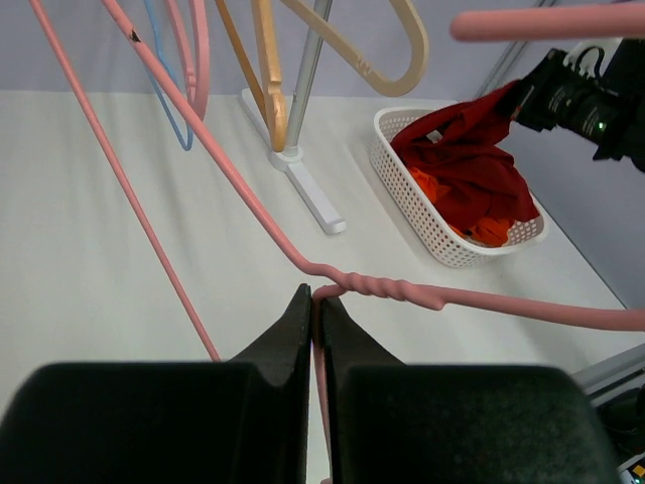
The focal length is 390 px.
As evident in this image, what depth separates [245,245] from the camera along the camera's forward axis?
0.589m

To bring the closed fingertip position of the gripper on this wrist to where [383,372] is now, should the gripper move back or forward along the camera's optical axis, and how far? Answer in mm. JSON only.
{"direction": "back", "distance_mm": 115}

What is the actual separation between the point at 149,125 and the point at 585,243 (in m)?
0.943

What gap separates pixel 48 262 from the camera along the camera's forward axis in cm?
49.1

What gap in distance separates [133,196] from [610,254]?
0.945 meters

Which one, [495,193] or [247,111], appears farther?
[247,111]

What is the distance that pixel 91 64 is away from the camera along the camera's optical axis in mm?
647

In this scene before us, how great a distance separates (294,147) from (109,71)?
343 mm

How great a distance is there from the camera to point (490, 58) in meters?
0.969

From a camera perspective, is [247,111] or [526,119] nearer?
[526,119]

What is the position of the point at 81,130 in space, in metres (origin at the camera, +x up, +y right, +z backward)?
(0.186, -0.394, -0.630)

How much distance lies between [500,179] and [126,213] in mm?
590

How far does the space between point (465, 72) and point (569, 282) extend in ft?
1.866

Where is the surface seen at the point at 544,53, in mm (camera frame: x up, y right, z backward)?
(447, 514, -906)

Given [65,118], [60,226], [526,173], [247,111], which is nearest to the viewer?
[60,226]

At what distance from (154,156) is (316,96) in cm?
39.5

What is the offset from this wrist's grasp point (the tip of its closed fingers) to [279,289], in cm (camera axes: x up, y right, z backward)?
(-4.4, -6.1, -41.2)

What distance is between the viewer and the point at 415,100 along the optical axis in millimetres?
984

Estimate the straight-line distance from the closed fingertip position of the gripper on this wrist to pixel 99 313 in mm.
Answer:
427

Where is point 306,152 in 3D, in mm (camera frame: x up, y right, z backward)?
(177, -33, -751)

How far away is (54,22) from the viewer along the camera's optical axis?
58.4 cm

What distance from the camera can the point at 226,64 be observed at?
730mm

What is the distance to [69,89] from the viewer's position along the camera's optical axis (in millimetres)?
668

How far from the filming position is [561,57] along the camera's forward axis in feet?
1.646

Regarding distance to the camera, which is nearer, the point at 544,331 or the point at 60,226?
the point at 60,226

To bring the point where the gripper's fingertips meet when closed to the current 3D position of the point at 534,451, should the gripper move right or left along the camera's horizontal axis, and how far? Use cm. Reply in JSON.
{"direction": "right", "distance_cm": 1.8}

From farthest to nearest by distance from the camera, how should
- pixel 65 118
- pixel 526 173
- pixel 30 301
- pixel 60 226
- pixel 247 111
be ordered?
pixel 526 173
pixel 247 111
pixel 65 118
pixel 60 226
pixel 30 301
